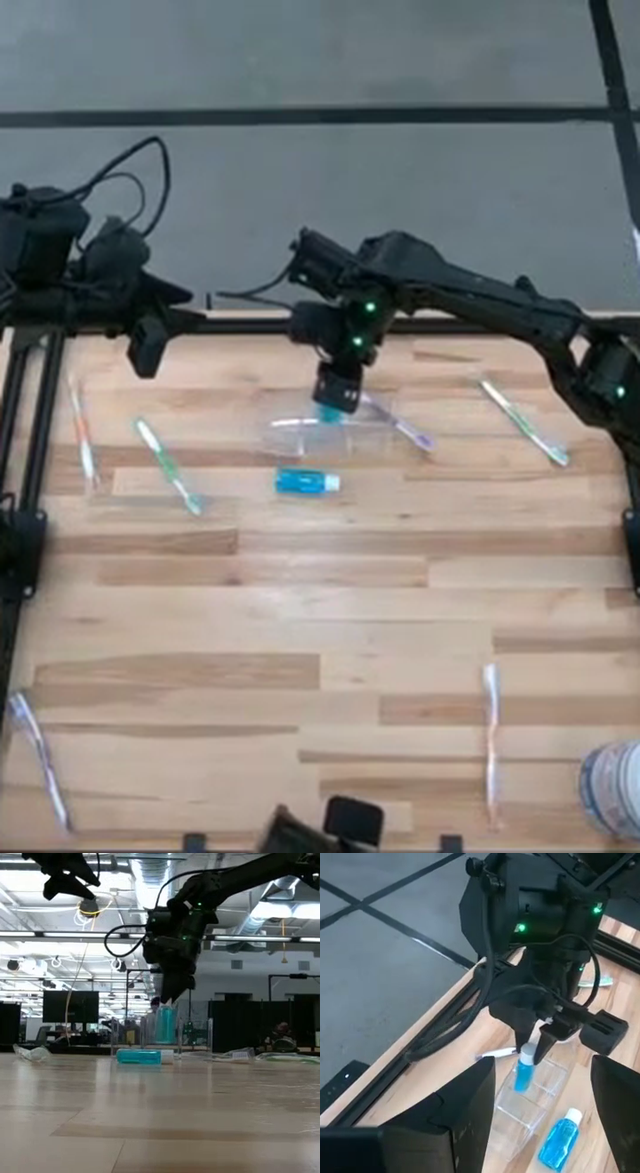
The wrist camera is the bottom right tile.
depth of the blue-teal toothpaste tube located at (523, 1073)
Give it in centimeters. 37.8 centimeters
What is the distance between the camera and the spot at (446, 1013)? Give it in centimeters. 52.0 centimeters
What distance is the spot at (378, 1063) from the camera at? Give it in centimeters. 45.7 centimeters
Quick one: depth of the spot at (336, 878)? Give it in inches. 88.4 inches
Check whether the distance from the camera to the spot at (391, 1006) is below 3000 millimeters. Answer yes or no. yes
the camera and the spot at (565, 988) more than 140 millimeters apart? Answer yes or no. yes
